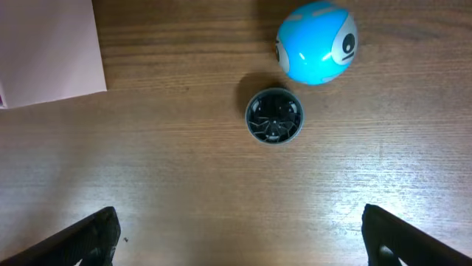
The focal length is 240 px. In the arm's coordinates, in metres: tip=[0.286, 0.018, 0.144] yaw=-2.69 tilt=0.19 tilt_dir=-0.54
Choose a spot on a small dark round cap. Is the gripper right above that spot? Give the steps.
Small dark round cap: at (274, 117)
Going straight down, the gripper lands at: (249, 132)
Error right in the image ~ 0.022 m
Error up in the image ~ 0.015 m
Image right, in the arm's axes = (cos(yaw), sin(yaw)) = (cos(-2.69), sin(-2.69)) = (-0.900, -0.436)
Image up, in the arm's axes = (-sin(yaw), cos(yaw)) = (0.436, -0.900)
Move = error right * image right + error up * image up = 0.022 * (-0.900, -0.436) + 0.015 * (0.436, -0.900) = (-0.013, -0.023) m
Goal = tip + move = (0.286, 0.018) + (-0.013, -0.023) = (0.273, -0.005) m
Length of the move = sqrt((-0.013)**2 + (-0.023)**2) = 0.026 m
Lined up (within 0.02 m)? 0.026 >= 0.02, so no
